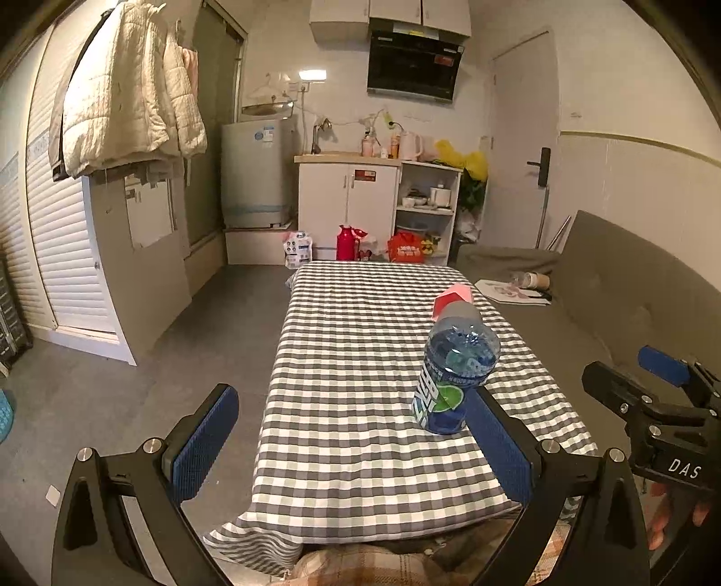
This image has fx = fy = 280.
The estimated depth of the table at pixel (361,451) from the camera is 24 centimeters.
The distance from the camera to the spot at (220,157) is 167 centimeters.
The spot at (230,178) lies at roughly 167 centimeters from the camera.
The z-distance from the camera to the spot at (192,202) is 143 centimeters.
